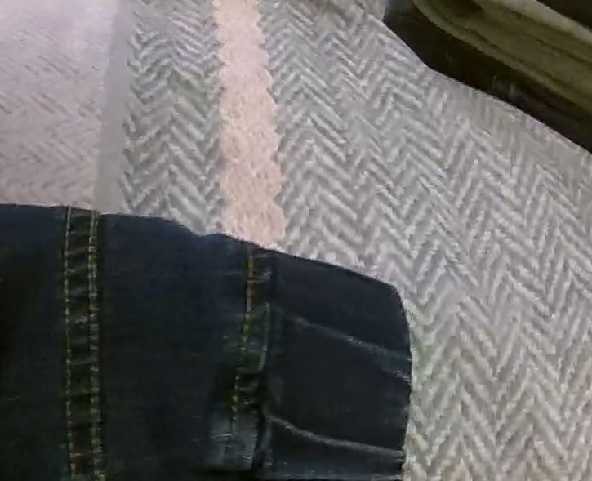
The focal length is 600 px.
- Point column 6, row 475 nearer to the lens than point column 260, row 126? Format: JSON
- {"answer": true}
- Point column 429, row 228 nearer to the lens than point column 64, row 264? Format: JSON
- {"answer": false}
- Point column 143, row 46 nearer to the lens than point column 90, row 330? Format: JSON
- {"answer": false}
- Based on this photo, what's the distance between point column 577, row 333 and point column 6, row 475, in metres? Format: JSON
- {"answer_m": 0.199}
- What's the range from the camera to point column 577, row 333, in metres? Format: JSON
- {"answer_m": 0.210}
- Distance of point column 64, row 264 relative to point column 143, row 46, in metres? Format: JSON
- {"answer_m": 0.111}
